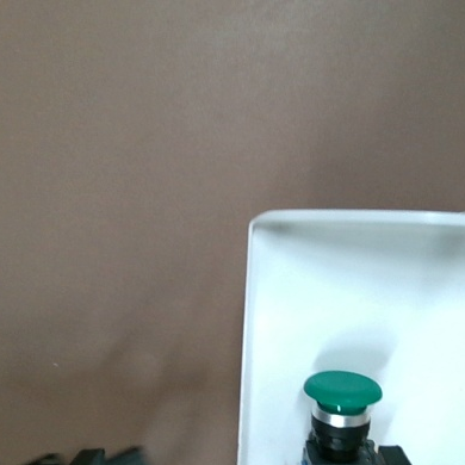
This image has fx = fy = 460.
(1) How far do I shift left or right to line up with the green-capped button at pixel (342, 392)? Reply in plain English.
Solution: Best guess: 4.5 centimeters to the right.
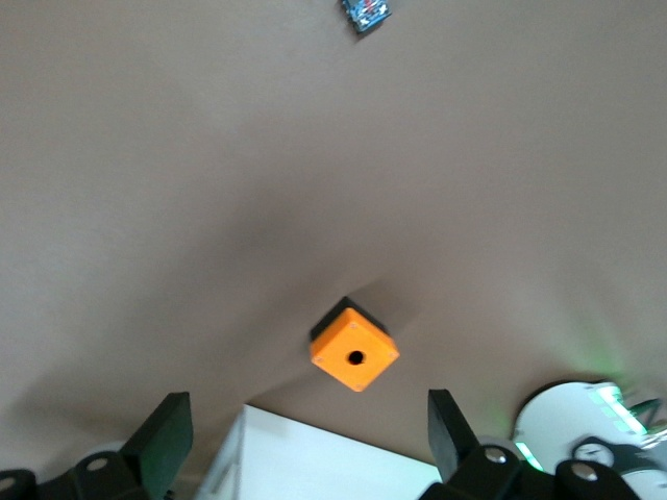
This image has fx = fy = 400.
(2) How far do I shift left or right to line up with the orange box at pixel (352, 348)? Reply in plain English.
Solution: Best guess: 3.3 centimeters to the right.
